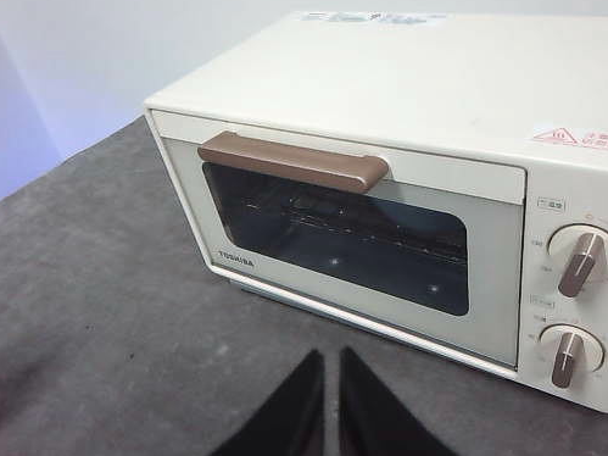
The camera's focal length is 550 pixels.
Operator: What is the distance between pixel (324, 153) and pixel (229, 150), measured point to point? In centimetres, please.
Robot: 6.9cm
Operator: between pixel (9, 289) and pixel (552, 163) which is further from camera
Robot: pixel (9, 289)
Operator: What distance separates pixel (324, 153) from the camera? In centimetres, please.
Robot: 34.5cm
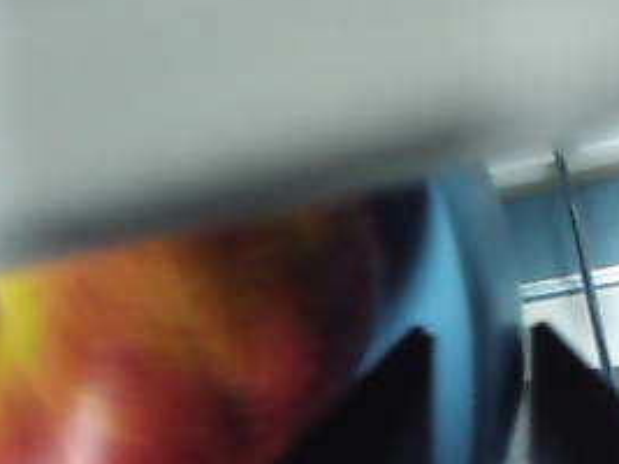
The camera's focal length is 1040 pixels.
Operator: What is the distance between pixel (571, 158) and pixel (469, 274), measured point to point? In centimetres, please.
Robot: 10.4cm
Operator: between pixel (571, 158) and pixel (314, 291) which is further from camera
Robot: pixel (571, 158)
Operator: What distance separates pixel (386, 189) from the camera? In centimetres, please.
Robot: 15.4cm
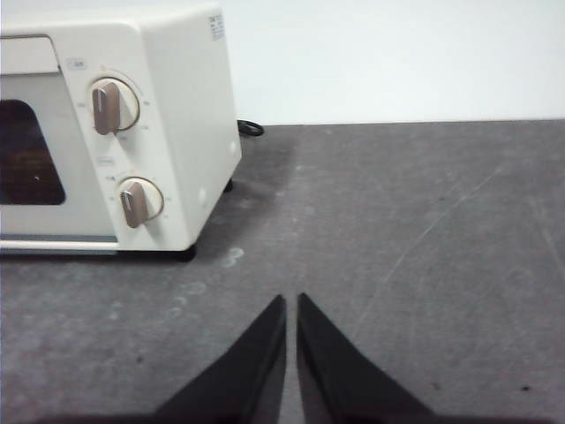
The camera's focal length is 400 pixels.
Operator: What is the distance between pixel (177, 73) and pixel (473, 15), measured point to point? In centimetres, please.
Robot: 51.6cm
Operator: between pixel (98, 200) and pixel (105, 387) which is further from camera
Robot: pixel (98, 200)
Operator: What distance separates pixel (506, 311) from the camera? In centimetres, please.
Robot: 29.8cm
